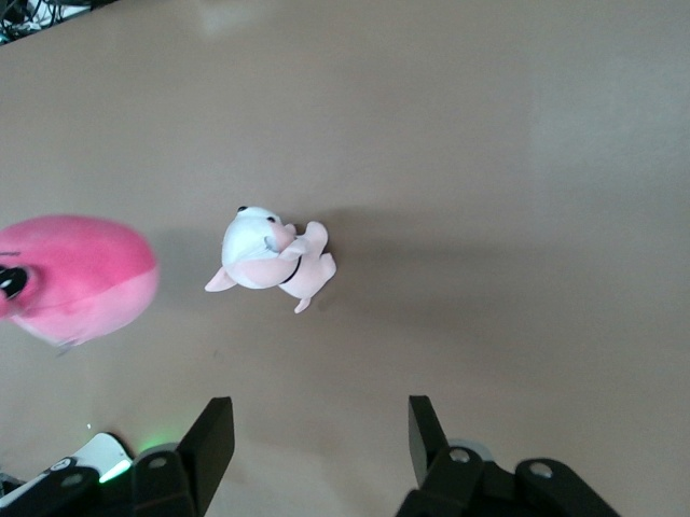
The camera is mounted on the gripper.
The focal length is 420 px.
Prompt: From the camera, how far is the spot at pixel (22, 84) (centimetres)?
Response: Approx. 95.7 centimetres.

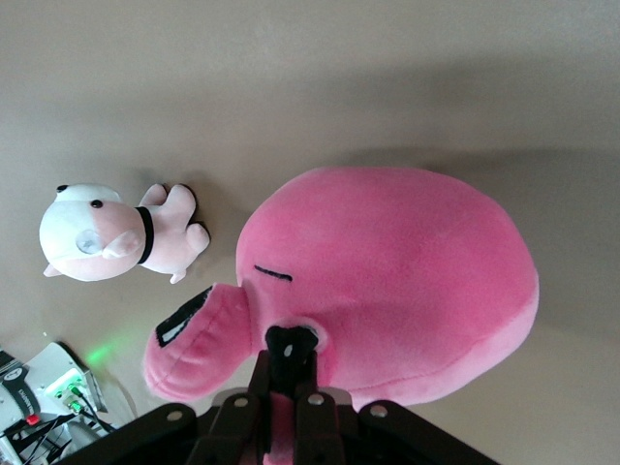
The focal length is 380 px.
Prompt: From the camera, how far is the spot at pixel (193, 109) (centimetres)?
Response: Approx. 44.6 centimetres.

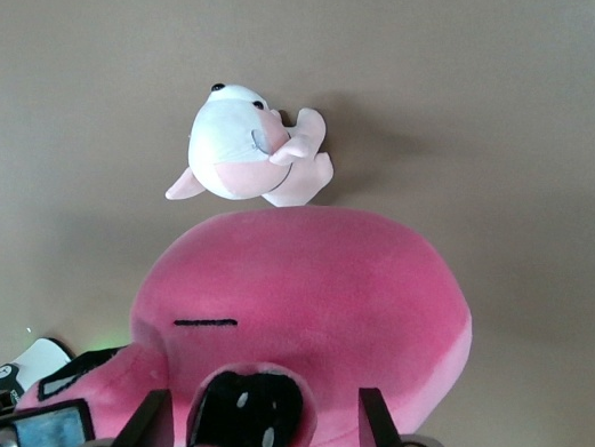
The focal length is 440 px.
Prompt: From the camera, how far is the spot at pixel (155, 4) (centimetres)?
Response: Approx. 59.5 centimetres.

